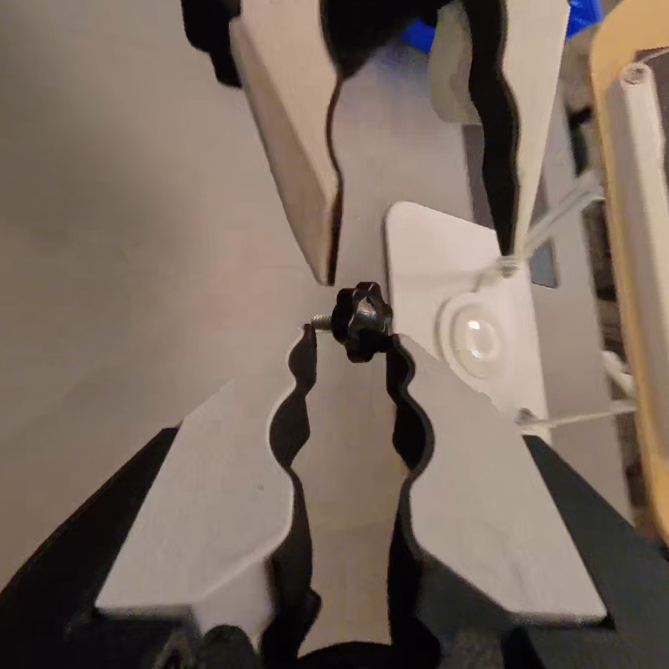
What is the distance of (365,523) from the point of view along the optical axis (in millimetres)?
306

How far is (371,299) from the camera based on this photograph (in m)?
0.14

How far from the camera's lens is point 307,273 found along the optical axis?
34.0 cm

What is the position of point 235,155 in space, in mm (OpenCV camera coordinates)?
(-65, -115, 336)

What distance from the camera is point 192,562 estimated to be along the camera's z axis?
66 mm

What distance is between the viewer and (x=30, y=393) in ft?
0.77

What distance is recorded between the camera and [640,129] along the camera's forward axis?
0.25 meters

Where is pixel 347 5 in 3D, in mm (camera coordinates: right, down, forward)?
(5, -110, 176)

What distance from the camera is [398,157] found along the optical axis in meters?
0.42

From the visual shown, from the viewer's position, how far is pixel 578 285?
1.699 feet

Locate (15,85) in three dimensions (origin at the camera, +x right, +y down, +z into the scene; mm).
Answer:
(-167, -128, 276)

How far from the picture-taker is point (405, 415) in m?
0.10

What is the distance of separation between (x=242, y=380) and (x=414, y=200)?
34.2cm
